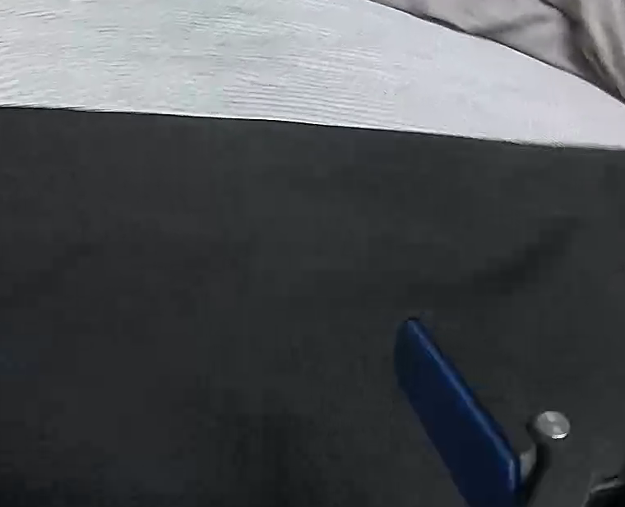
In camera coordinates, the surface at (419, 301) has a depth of 24 cm.
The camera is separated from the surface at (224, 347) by 19 cm.
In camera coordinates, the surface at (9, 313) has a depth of 17 cm.
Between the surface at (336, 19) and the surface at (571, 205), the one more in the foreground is the surface at (571, 205).
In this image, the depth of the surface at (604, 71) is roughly 66 cm.
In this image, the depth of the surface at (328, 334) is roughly 21 cm.
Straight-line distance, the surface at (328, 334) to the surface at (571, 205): 28 cm.
